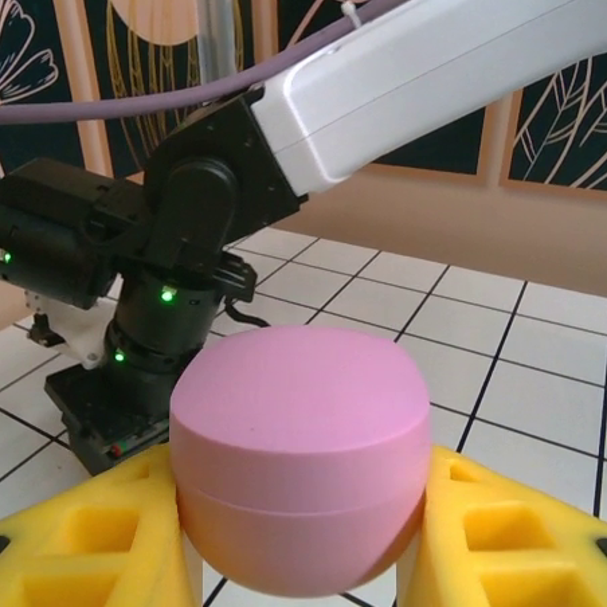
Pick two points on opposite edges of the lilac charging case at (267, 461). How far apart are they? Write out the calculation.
Actual size ≈ 3.5 cm
Edge pixels: (172, 461), (429, 461)
Size in the image = 429 − 172 = 257 px
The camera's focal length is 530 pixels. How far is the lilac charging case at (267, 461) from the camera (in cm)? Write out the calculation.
Depth = focal length × actual size ÷ size in the image = 530 × 3.5 ÷ 257 = 7.2 cm
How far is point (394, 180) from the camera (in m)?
0.78
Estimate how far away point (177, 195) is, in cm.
23.4
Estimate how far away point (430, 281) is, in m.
0.69
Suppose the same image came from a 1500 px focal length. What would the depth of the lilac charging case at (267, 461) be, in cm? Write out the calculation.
Depth = focal length × actual size ÷ size in the image = 1500 × 3.5 ÷ 257 = 20.4 cm
